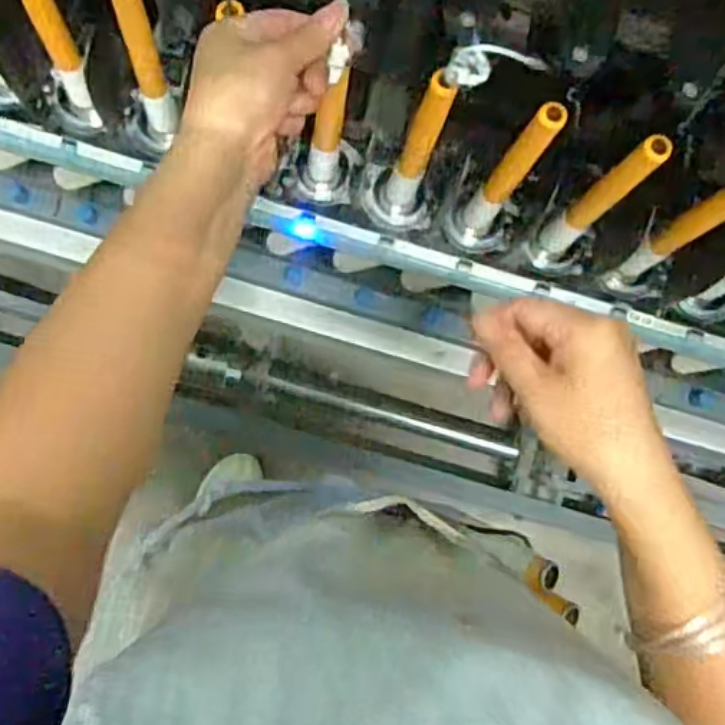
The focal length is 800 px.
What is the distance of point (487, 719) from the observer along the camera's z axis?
0.888 ft

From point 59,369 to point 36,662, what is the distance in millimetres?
131

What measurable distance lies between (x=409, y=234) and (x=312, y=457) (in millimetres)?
742

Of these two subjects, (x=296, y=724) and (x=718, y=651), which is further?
(x=718, y=651)

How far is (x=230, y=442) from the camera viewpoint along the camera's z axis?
4.434 feet

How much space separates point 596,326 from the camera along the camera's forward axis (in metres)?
0.406

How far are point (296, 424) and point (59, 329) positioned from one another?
0.977 meters

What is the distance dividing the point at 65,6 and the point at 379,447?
93.2 cm

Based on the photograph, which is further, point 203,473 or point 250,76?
point 203,473

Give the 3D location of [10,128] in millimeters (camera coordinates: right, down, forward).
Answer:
(-293, -195, 664)

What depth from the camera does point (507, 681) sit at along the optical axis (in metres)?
0.284

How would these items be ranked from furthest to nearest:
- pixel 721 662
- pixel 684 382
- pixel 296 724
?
pixel 684 382, pixel 721 662, pixel 296 724

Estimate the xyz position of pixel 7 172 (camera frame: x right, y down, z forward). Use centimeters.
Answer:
(-34.1, -18.2, 76.6)

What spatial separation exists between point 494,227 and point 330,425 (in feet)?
2.341

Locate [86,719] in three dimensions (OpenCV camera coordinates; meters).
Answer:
(-0.086, 0.112, 0.251)

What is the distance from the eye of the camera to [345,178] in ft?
2.264

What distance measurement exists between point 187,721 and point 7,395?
19.2cm

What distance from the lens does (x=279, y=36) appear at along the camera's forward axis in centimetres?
44.2

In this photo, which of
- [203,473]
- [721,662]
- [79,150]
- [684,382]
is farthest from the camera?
[203,473]

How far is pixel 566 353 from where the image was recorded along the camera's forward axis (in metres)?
0.410

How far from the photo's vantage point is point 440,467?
1.344 meters

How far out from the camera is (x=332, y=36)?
45.6 centimetres

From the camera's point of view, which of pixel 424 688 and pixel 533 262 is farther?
pixel 533 262
